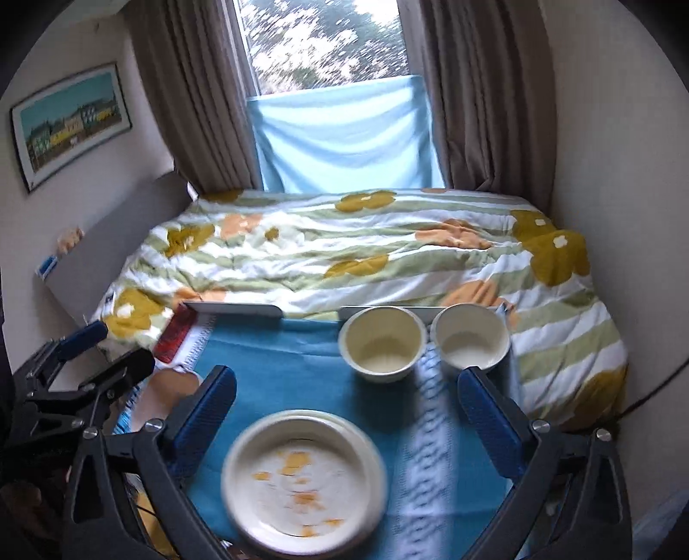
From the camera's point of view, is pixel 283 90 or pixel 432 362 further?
pixel 283 90

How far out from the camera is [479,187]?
1.184 metres

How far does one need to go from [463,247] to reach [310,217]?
2.119ft

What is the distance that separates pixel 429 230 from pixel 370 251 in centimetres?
24.1

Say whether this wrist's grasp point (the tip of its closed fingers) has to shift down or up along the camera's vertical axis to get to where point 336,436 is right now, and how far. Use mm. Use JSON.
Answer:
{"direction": "down", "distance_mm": 131}

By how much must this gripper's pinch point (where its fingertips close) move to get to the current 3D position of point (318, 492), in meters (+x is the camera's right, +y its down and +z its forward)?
(-0.033, 0.198, 0.118)

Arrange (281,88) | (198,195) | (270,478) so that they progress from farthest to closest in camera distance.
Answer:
(198,195) > (281,88) > (270,478)

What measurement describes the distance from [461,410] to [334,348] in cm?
22.4

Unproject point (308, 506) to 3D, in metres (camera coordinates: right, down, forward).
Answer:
(-0.044, 0.249, 0.235)

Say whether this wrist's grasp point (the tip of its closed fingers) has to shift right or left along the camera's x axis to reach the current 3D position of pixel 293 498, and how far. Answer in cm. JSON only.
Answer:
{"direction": "left", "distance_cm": 6.4}

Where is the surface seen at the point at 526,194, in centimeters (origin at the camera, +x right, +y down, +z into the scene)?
(96.0, -53.0, 108.5)

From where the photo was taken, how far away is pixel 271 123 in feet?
4.196

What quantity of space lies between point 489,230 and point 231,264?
104.5 centimetres

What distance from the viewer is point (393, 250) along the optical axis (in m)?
0.870

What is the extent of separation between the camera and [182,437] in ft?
0.226

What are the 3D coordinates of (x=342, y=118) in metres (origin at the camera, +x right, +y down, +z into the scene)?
(-0.015, -0.966, 1.226)

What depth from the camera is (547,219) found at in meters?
0.855

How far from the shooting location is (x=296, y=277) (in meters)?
0.890

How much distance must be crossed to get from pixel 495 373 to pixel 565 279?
534 mm

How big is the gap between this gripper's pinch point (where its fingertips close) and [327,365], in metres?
0.292

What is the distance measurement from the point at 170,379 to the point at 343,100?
146.2 centimetres

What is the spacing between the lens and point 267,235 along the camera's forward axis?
107.9 centimetres

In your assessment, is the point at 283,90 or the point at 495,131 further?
the point at 283,90

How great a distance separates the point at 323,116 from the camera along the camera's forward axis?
1229mm

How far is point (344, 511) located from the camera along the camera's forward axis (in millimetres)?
226

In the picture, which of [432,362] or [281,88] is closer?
[432,362]

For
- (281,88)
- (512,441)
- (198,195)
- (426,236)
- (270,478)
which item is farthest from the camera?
(198,195)
